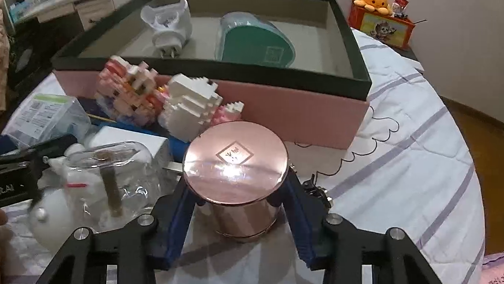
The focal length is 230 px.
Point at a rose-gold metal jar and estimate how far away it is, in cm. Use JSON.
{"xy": [237, 163], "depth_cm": 9.6}
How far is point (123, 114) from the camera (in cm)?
14.2
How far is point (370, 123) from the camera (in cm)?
16.6
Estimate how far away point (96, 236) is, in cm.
6.6
